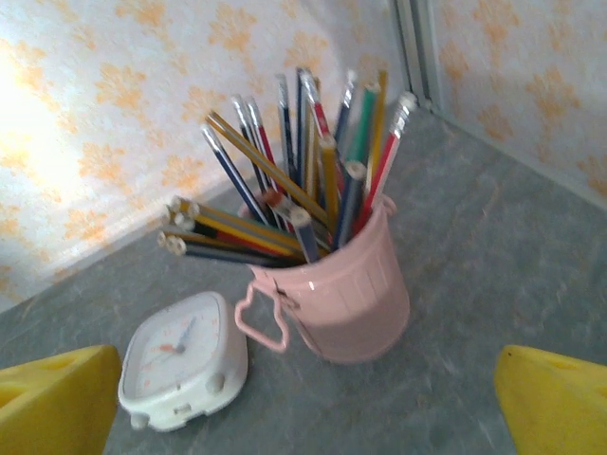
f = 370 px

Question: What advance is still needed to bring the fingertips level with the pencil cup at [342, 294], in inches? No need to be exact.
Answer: 4 inches

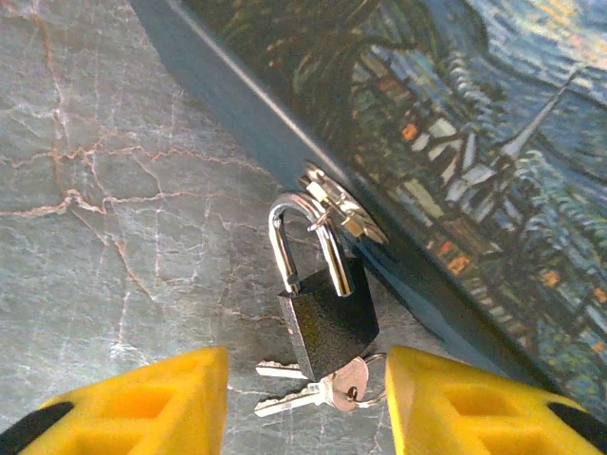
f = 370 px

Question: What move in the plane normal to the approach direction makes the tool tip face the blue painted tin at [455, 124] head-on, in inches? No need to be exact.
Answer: Right 1 inch, up 2 inches

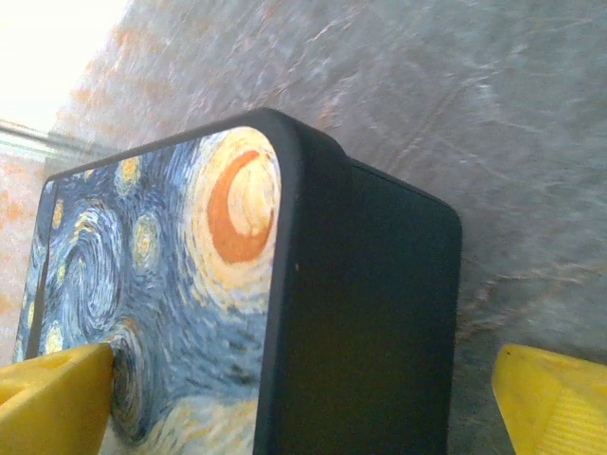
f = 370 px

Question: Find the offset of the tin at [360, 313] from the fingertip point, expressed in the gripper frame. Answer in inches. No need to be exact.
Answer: Right 0 inches, up 1 inch, back 0 inches

